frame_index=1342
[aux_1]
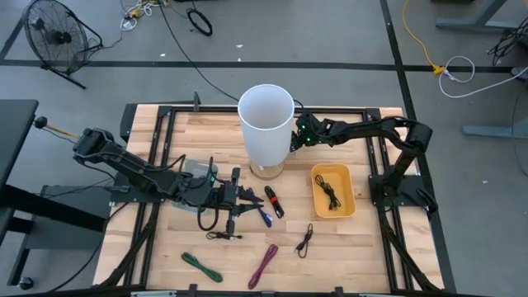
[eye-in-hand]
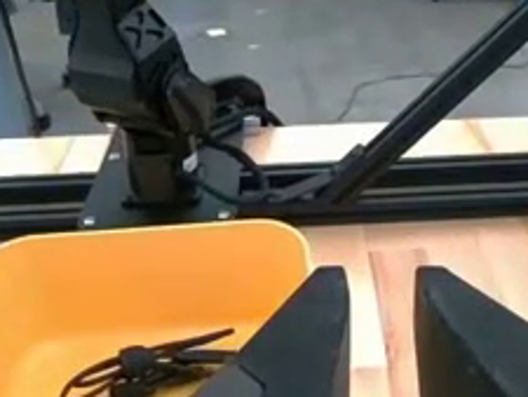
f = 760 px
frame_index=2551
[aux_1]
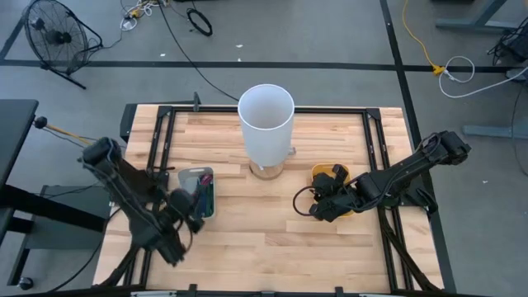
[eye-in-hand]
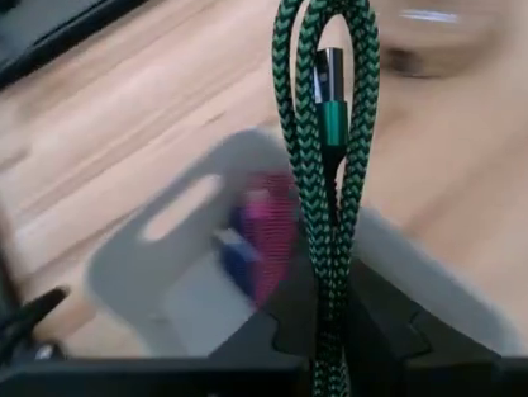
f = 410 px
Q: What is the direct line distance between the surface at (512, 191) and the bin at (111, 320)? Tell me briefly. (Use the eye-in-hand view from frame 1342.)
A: About 0.342 m.
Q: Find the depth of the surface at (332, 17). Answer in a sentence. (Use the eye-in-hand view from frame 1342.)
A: It's roughly 3.694 m from the lens.
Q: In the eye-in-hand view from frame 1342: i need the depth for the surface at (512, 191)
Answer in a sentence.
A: I'd estimate 0.631 m.
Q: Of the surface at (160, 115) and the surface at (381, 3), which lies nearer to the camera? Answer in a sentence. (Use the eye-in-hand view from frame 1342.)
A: That would be the surface at (160, 115).
